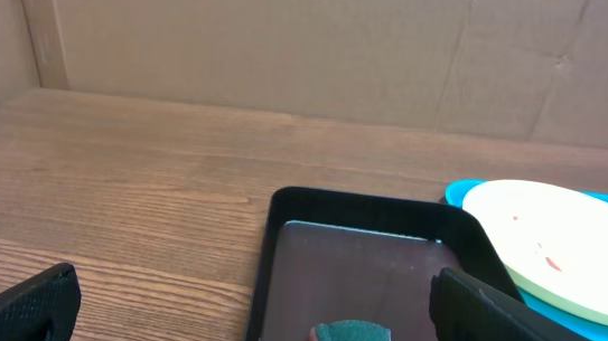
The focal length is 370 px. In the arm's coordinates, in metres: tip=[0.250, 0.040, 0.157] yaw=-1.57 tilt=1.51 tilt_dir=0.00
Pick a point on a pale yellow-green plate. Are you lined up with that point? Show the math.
Pale yellow-green plate: at (548, 225)
Where the gripper would land, going straight down: below the picture
Gap right in the picture ≈ 0.314 m
Gap up in the picture ≈ 0.225 m
Picture right, in the arm's axes = (cos(yaw), sin(yaw)) = (cos(-1.57), sin(-1.57)) = (0.001, -1.000)
Picture up, in the arm's axes = (-sin(yaw), cos(yaw)) = (1.000, 0.001)
Move = gap right × picture right + gap up × picture up = 0.314 × (0.001, -1.000) + 0.225 × (1.000, 0.001) = (0.225, -0.314) m
Goal = tip + move = (0.250, 0.040) + (0.225, -0.314) = (0.475, -0.274) m
Length of the move = √(0.225² + (-0.314)²) = 0.386 m
Lined up (within 0.02 m)? 0.386 ≥ 0.02, so no
